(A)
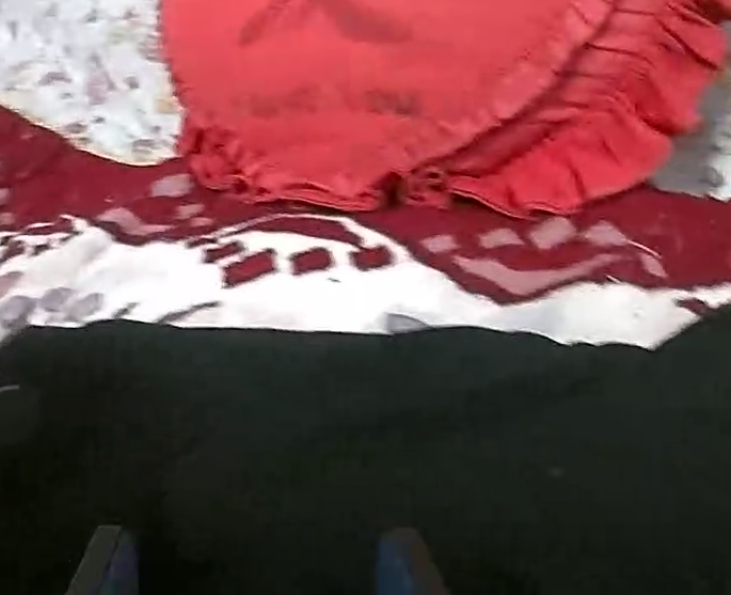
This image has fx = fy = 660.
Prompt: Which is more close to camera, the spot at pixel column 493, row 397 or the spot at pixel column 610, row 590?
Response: The spot at pixel column 610, row 590

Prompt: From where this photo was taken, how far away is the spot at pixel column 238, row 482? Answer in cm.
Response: 18 centimetres

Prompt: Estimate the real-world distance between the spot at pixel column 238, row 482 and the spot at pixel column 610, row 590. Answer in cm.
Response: 10 centimetres

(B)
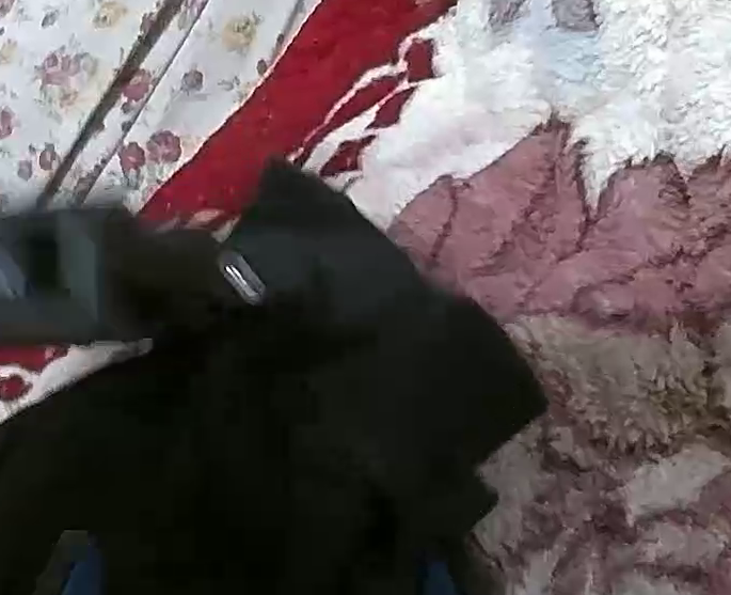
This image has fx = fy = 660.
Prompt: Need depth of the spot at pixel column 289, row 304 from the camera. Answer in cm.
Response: 13 centimetres

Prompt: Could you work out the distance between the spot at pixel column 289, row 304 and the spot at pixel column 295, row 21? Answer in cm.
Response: 37 centimetres

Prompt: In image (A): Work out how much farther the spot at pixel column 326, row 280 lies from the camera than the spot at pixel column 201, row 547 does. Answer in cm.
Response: 16 centimetres

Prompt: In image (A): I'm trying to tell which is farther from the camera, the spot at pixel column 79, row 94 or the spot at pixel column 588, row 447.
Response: The spot at pixel column 79, row 94

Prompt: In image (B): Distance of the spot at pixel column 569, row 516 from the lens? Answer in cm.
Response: 11 centimetres

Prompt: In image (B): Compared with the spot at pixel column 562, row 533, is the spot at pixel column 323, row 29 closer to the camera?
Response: Nope

